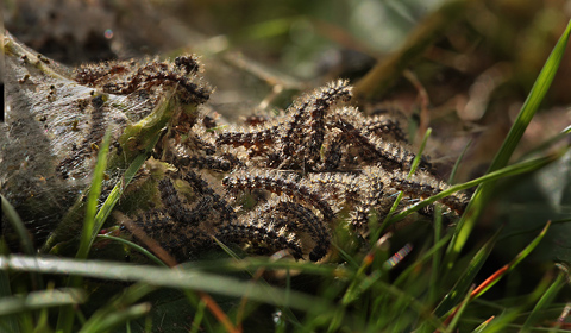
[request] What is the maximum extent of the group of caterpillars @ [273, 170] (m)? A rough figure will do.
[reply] 0.06m.
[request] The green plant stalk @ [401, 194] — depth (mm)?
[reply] 104mm.
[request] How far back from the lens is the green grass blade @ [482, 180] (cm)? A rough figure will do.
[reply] 10cm.
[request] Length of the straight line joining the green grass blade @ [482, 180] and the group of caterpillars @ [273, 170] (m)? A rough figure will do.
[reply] 0.03m.
